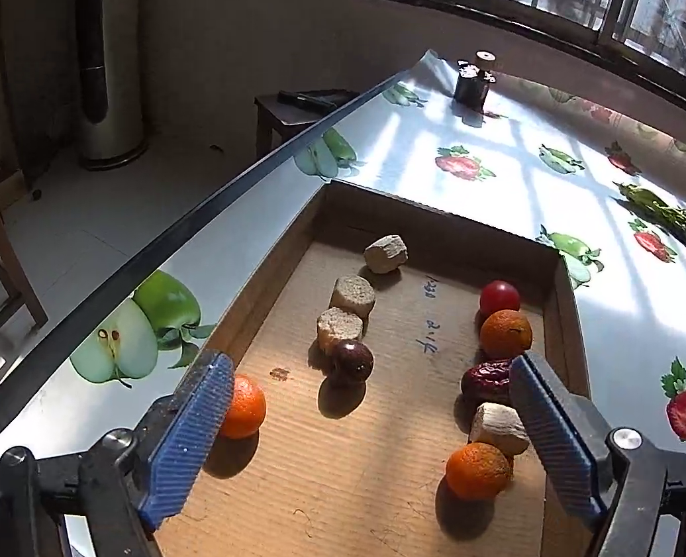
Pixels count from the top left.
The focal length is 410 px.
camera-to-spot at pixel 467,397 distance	223 millimeters
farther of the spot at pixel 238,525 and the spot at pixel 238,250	the spot at pixel 238,250
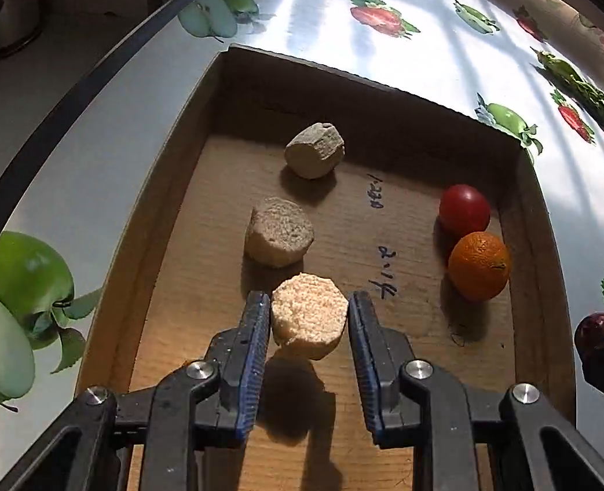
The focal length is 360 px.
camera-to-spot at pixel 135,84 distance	167 millimeters
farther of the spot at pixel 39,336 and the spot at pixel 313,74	the spot at pixel 313,74
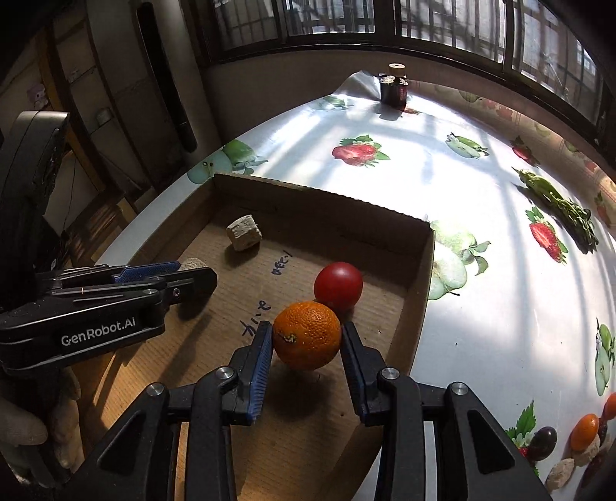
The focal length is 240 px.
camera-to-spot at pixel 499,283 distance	148 millimeters
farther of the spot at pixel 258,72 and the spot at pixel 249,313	the spot at pixel 258,72
